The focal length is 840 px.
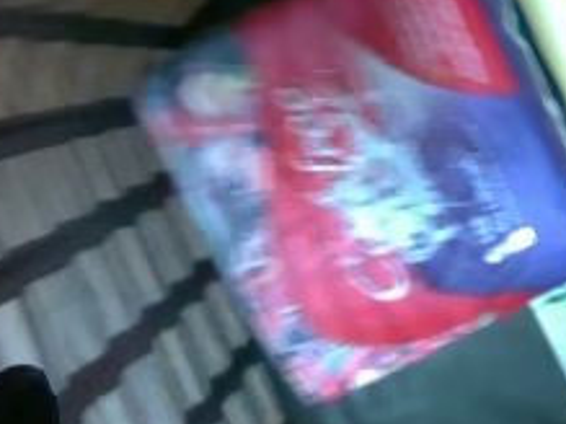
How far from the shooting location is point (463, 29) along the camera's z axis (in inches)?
10.25

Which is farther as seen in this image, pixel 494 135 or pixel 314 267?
pixel 314 267

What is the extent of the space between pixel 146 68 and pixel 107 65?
0.025 metres

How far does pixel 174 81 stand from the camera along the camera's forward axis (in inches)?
11.32

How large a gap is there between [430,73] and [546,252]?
7.0 cm

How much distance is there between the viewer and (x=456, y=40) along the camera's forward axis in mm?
262

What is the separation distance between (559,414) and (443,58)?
161mm

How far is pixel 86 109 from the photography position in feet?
0.916

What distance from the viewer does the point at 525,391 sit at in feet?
1.100

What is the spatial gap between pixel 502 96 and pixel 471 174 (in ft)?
0.090

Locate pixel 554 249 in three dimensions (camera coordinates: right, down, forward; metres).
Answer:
(0.089, 0.013, 0.268)

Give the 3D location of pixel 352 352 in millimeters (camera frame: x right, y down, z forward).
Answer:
(25, 48, 297)

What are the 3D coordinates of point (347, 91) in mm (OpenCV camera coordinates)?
(21, -39, 273)

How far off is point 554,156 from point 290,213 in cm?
8.9

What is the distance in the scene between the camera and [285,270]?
0.950 feet

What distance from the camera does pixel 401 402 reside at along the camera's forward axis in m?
0.349

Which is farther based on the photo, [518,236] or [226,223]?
[226,223]

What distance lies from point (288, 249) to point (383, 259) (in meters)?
0.032

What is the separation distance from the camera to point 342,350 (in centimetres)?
29.7

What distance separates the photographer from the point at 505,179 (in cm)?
26.7
